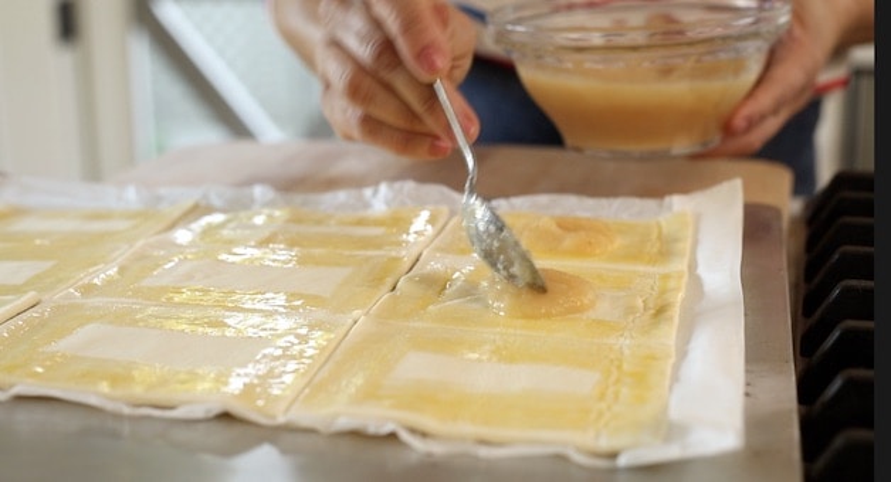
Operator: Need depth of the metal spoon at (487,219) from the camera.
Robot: The metal spoon at (487,219) is at a depth of 0.741m.
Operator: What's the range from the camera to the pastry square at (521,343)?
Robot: The distance between the lens and the pastry square at (521,343) is 0.652m.
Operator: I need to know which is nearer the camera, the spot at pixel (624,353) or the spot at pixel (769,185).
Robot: Comparing the spot at pixel (624,353) with the spot at pixel (769,185), the nearer to the camera is the spot at pixel (624,353).
